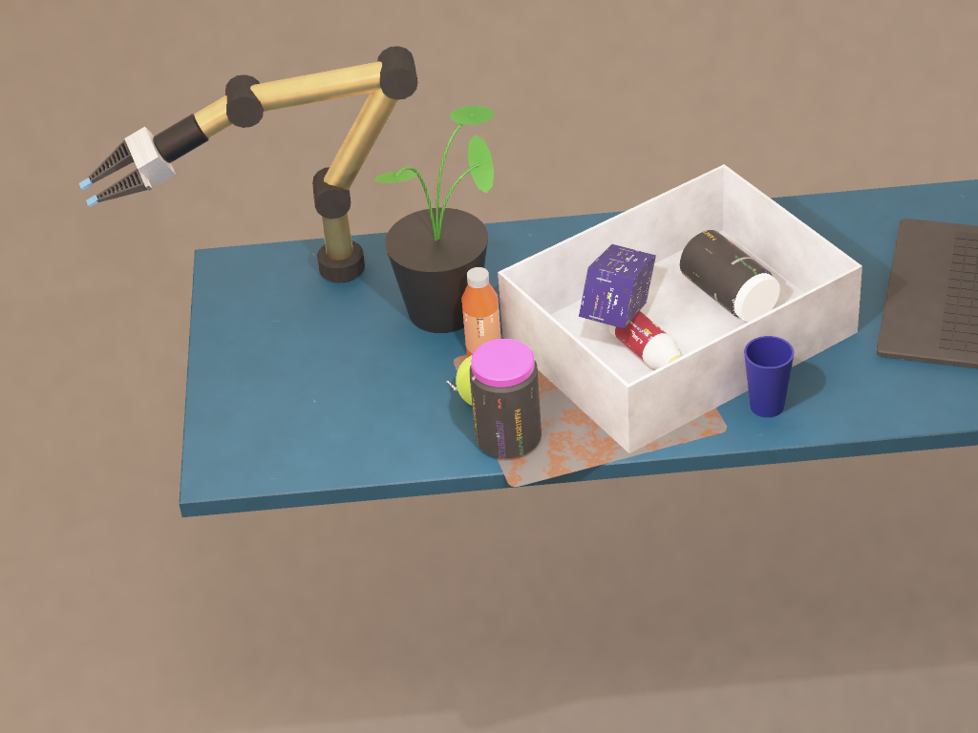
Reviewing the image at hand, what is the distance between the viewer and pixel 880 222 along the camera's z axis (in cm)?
314.9

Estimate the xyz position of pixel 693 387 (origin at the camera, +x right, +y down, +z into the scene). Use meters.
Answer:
(0.273, 0.027, 2.817)

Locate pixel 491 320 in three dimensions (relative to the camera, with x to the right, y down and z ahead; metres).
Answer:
(0.003, -0.064, 2.920)

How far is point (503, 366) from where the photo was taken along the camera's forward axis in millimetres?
2743

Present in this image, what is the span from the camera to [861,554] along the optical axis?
141.71 inches

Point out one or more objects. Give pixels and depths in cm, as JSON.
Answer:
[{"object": "bottle", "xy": [479, 310], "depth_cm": 290.3}]

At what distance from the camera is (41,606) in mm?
3628

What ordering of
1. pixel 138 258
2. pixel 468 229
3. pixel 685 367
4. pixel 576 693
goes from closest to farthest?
pixel 685 367 → pixel 468 229 → pixel 576 693 → pixel 138 258

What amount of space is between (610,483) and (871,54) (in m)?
1.463

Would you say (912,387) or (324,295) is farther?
(324,295)

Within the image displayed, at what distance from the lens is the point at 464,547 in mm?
3670

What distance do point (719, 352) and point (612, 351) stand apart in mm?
206

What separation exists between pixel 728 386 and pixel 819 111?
1850 millimetres

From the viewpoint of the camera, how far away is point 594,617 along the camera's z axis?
3531mm

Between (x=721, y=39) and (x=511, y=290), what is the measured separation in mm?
2056

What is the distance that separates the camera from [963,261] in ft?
10.008

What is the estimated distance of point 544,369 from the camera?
9.617ft

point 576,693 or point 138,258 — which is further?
point 138,258
